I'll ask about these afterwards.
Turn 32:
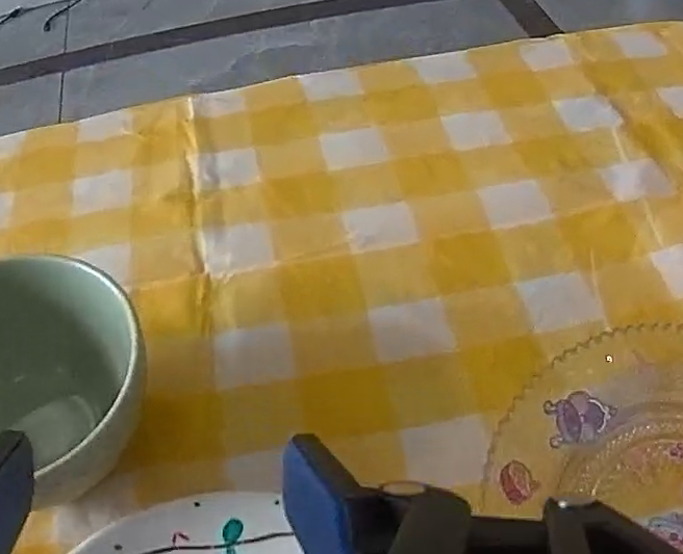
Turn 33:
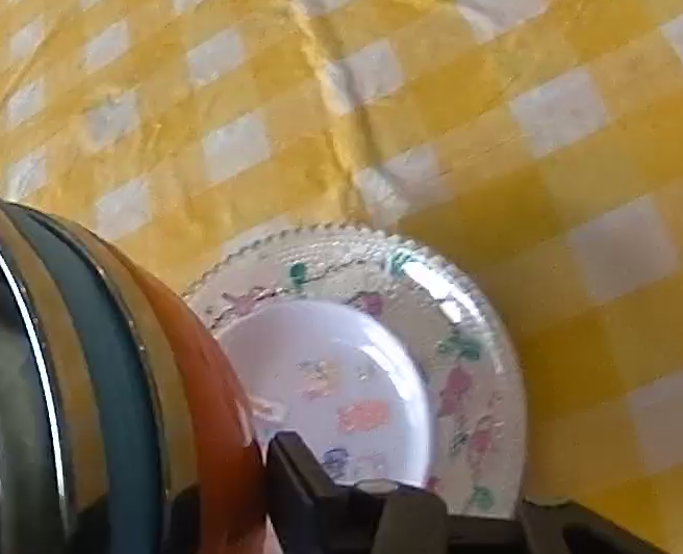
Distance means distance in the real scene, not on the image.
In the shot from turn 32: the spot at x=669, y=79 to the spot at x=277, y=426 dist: 29.9 cm
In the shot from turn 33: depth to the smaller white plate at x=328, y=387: 25.0 cm
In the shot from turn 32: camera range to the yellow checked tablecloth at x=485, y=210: 34.9 cm
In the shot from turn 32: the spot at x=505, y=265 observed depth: 32.7 cm
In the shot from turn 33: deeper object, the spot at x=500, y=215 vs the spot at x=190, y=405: The spot at x=500, y=215
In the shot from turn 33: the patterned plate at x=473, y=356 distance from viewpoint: 23.2 cm
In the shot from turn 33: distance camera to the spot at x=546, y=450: 22.6 cm
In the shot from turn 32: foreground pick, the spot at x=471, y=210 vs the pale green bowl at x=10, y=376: The pale green bowl at x=10, y=376
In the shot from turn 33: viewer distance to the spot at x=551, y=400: 23.2 cm
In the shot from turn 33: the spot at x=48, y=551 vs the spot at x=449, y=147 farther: The spot at x=449, y=147
